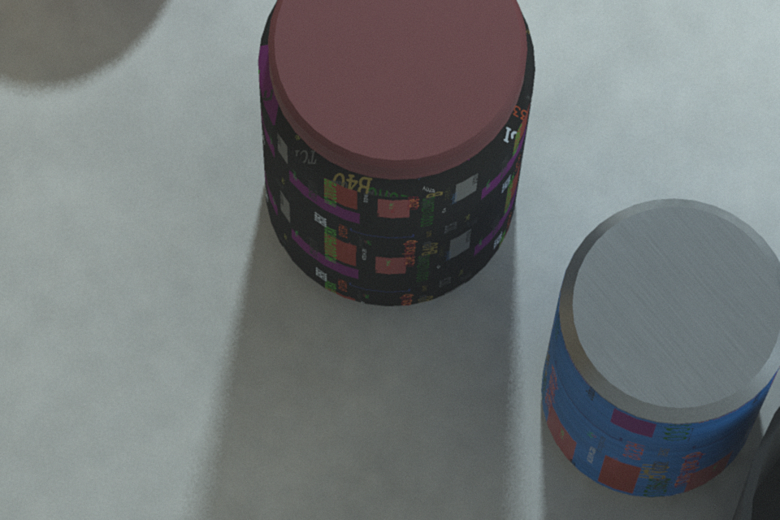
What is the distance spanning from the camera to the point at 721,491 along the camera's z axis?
4.028 feet

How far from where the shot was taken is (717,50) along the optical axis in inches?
50.17

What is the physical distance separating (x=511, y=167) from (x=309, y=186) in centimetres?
6.8

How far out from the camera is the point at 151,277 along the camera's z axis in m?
1.247

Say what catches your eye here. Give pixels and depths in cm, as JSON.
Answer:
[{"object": "jar", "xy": [393, 139], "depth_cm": 110.6}]

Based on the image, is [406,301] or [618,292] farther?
[406,301]

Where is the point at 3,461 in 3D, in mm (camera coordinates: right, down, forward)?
(-132, 69, 1227)

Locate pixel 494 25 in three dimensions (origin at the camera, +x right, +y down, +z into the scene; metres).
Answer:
(0.032, -0.073, 1.118)

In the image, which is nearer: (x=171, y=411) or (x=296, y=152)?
(x=296, y=152)

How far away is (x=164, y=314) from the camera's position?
124.3cm

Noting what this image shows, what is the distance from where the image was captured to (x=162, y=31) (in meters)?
1.273

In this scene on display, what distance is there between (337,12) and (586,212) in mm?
173

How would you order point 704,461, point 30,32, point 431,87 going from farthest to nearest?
point 30,32
point 704,461
point 431,87

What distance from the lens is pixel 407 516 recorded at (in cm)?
122.4

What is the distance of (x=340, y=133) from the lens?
1.107 metres

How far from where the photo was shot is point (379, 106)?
1109mm

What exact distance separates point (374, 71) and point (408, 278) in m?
0.115

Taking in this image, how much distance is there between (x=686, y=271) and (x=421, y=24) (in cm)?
11.5
